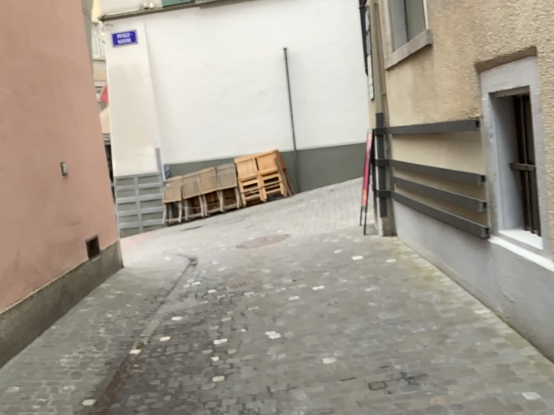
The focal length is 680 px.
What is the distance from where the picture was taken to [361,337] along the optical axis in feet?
14.9

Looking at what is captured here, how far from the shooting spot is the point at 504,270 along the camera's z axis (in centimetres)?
416

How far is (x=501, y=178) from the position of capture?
4375mm

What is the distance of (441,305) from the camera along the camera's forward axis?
4970 millimetres

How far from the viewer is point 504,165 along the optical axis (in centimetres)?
434

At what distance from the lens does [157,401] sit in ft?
13.0

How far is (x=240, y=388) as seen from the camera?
3.98 m

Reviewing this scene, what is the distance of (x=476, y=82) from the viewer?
4.51m

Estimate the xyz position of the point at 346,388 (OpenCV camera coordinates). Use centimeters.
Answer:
(38, 99, 375)

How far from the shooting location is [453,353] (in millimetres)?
3987
